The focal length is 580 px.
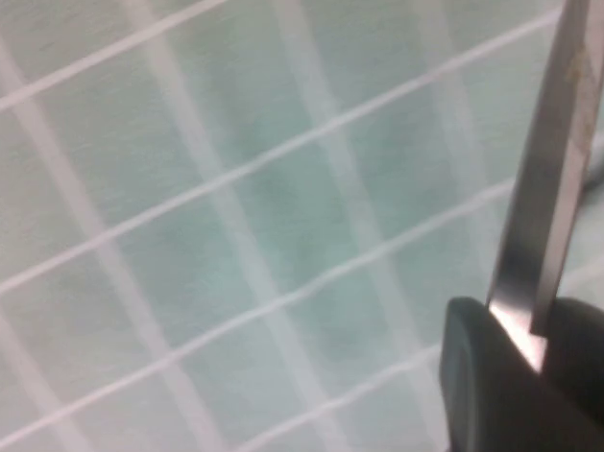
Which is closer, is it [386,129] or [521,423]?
[521,423]

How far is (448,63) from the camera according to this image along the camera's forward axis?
10.18 inches

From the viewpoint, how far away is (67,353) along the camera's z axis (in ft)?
0.859

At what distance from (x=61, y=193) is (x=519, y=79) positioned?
208mm

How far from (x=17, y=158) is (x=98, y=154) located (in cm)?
3.1

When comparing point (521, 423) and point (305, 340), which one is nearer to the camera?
point (521, 423)

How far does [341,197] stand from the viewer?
0.260 m

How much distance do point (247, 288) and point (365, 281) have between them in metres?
0.055

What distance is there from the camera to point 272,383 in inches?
10.93

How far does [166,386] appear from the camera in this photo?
0.273 m

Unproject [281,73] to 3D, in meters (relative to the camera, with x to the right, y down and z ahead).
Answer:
(-0.009, -0.065, 0.250)

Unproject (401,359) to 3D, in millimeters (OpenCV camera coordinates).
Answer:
(48, 64, 280)

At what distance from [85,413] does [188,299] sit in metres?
0.071

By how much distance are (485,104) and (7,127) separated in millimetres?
204

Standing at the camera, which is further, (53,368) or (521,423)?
(53,368)

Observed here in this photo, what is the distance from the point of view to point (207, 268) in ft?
0.857

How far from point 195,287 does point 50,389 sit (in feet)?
0.261

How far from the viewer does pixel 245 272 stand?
26.2 centimetres

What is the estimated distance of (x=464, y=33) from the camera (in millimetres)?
258

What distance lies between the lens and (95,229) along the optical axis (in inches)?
9.86

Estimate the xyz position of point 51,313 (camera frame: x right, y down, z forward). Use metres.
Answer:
(-0.110, 0.038, 0.257)
